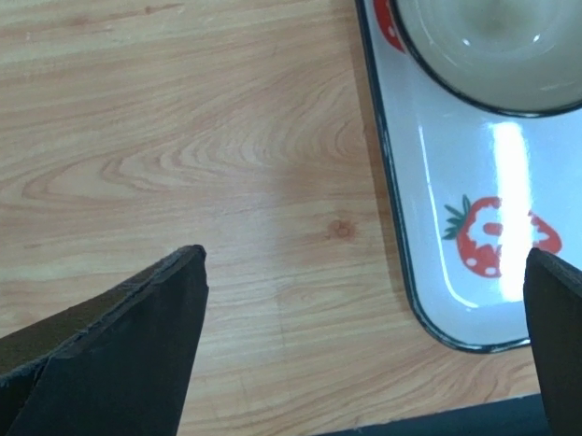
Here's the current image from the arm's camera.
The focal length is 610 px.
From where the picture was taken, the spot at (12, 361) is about 8.5 cm away.
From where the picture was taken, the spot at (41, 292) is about 35.6 cm away.
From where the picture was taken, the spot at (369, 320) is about 34.7 cm away.
